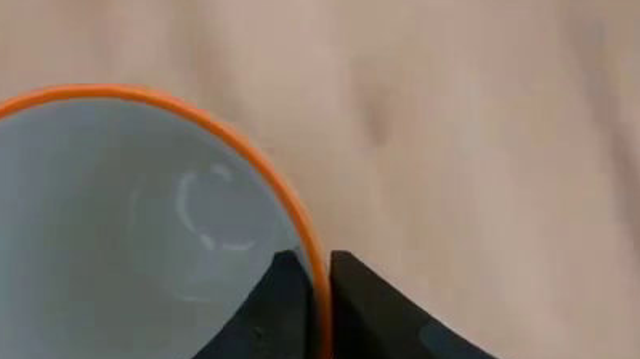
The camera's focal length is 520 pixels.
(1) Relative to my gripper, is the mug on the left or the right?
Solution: left
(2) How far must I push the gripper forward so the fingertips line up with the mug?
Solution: roughly 0.02 meters
